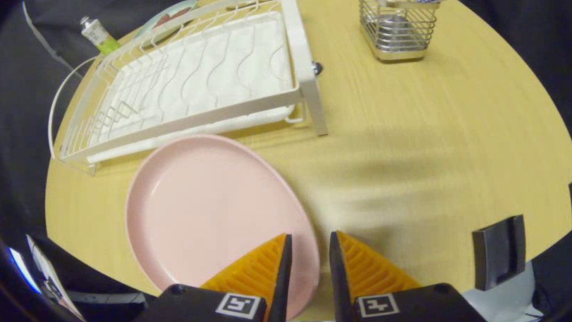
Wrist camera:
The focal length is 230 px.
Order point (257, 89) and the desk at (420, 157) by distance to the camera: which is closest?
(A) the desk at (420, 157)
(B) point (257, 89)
(A) the desk at (420, 157)
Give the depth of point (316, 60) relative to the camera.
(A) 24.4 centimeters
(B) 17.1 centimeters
(A) 24.4 centimeters
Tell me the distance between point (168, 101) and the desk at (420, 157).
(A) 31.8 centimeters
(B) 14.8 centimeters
(A) 31.8 centimeters
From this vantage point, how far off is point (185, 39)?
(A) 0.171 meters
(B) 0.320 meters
(B) 0.320 meters
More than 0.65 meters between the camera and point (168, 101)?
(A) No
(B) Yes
(A) No
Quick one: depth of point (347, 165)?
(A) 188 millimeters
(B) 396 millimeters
(A) 188 millimeters
